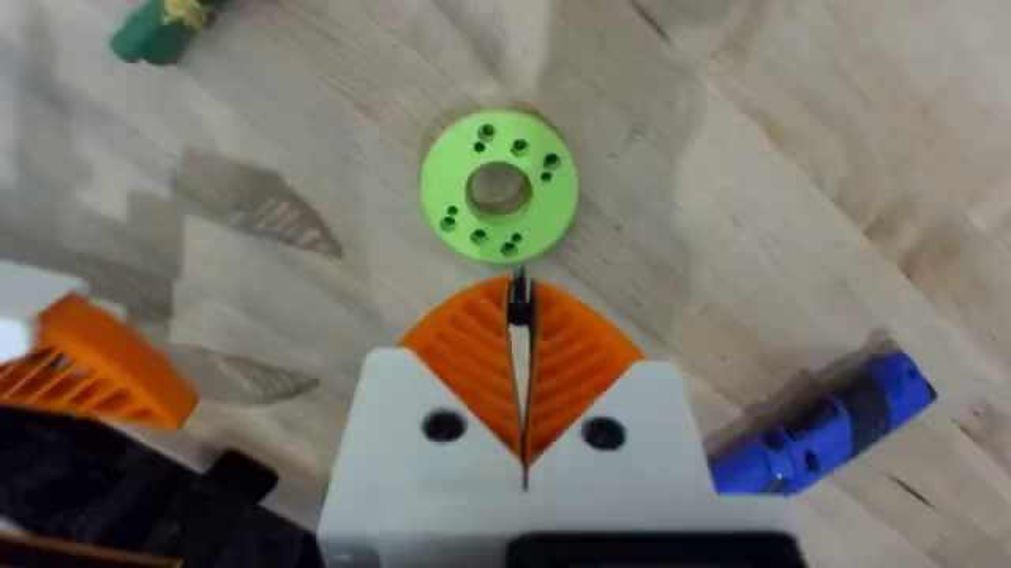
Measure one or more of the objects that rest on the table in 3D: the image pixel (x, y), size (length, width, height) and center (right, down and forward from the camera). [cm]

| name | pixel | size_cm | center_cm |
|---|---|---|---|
| green ring with holes | [522, 139] | [8.9, 8.5, 2.1] | [-0.4, -5.4, 33.0] |

